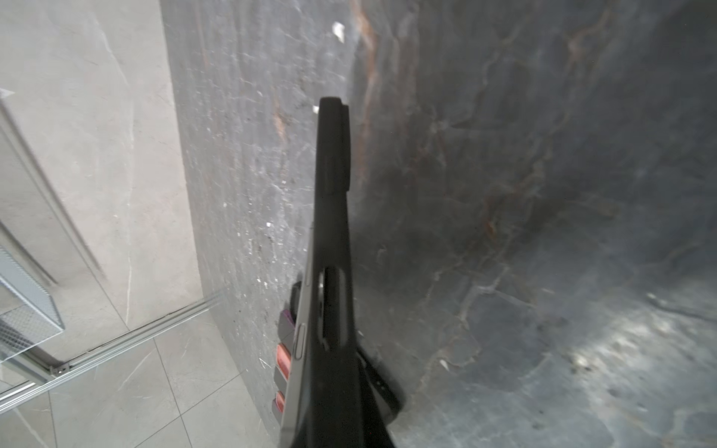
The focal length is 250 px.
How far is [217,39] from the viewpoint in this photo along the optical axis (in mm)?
266

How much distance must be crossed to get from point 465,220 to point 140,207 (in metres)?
0.698

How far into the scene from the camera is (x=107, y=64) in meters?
0.399

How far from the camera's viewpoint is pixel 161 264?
73.2 centimetres

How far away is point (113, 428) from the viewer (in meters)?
0.706

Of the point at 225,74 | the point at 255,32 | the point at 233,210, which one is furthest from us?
the point at 233,210

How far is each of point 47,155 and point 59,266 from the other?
26.8cm

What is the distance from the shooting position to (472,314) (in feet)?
0.458

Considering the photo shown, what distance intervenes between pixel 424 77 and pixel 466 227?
0.240 ft

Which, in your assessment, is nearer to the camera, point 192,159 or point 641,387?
point 641,387

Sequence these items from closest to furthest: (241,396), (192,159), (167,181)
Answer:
(192,159) → (167,181) → (241,396)

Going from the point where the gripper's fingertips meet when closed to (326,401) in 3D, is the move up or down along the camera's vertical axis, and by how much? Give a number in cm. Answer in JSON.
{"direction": "up", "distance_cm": 1.8}

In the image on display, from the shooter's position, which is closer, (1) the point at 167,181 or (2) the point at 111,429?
(1) the point at 167,181

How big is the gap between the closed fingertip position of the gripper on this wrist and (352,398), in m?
0.047

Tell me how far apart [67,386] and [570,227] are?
3.879 ft

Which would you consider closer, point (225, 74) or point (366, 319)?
point (366, 319)

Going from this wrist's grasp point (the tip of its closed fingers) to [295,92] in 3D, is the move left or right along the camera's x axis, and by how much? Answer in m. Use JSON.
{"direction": "left", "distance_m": 0.037}

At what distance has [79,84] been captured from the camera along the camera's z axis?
1.288ft

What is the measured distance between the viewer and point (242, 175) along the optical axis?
321 mm

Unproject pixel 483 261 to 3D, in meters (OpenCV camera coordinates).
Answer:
(0.071, 0.018, 0.127)

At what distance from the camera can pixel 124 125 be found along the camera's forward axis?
1.519ft

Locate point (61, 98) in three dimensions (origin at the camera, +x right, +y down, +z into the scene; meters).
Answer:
(-0.437, -0.184, 0.390)

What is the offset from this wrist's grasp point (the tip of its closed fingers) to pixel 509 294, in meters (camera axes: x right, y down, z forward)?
(0.082, -0.019, 0.027)

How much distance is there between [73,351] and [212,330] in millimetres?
367

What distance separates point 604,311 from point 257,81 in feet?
0.901

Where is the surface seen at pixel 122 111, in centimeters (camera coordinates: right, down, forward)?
(-39.3, -19.0, 44.7)

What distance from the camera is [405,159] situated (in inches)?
5.62
